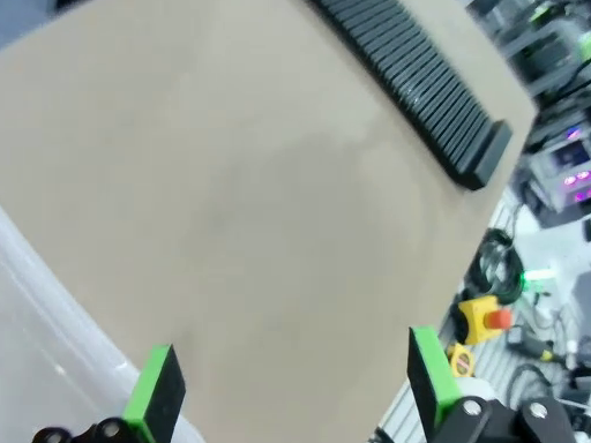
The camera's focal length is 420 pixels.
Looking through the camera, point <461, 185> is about 610 mm away.
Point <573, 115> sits 2064 mm from the camera.
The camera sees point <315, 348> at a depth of 435 mm.
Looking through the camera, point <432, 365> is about 123 mm away.
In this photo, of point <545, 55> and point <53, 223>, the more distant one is point <545, 55>.
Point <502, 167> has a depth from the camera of 696 mm.
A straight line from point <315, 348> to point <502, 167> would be 499 mm long.
